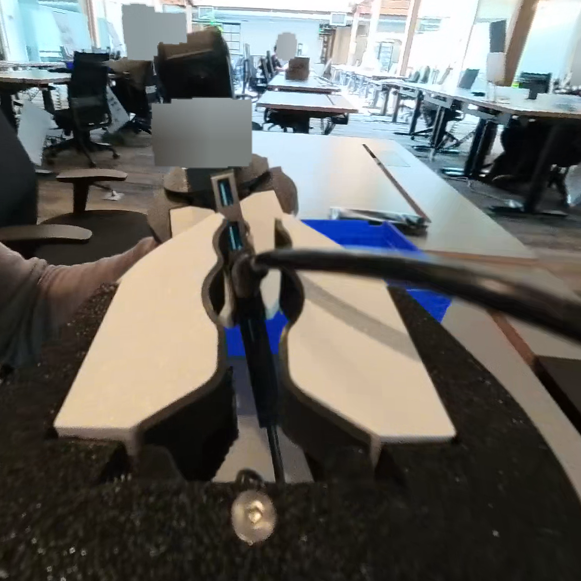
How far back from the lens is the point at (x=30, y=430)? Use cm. 6.2 cm
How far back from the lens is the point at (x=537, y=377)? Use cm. 52.9 cm
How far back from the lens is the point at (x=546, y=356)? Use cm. 56.8 cm
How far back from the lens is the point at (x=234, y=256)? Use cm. 16.0 cm
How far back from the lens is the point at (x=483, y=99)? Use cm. 337.2 cm
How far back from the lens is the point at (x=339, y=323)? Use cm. 8.7 cm
